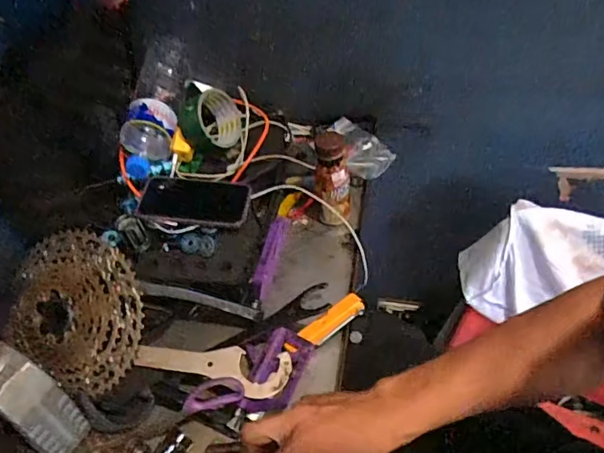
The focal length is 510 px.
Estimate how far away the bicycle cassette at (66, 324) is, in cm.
60.1
